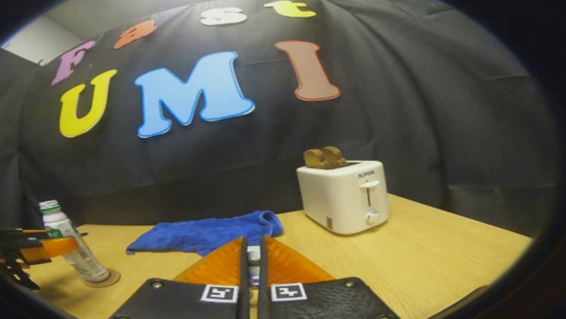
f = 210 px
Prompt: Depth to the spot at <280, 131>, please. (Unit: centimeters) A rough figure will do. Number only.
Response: 57

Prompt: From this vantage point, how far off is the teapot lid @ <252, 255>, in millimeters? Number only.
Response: 111

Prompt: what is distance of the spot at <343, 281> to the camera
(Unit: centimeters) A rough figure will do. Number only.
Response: 7

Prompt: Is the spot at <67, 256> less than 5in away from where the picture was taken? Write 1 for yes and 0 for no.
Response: 0

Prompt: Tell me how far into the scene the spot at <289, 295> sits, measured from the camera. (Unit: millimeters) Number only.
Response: 64

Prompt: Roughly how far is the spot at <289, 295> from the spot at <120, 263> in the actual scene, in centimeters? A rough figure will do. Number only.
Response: 44

